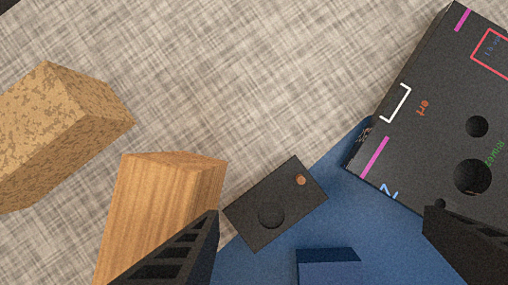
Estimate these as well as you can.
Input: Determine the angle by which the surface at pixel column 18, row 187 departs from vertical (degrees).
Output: approx. 0 deg
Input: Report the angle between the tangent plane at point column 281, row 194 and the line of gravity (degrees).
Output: approx. 90 deg
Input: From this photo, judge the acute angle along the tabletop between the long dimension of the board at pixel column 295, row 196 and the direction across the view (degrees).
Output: approx. 38 deg
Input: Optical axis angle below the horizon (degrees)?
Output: approx. 86 deg
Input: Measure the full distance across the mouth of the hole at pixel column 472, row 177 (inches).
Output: approx. 1.1 inches
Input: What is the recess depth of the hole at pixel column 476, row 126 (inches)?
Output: approx. 0.4 inches
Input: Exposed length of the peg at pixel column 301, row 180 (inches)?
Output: approx. 0.6 inches
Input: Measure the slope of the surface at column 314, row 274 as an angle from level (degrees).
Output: approx. 0 deg
